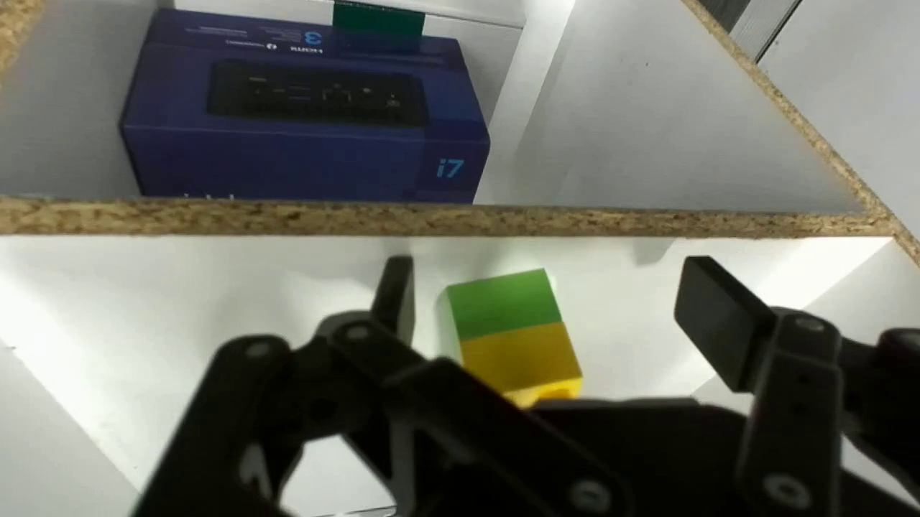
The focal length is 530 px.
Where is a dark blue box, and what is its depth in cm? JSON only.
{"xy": [309, 144], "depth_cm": 25.7}
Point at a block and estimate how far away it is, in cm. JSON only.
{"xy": [512, 324], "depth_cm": 15.9}
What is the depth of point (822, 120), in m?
1.289
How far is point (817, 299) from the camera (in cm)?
21.1
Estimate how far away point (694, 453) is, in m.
0.083
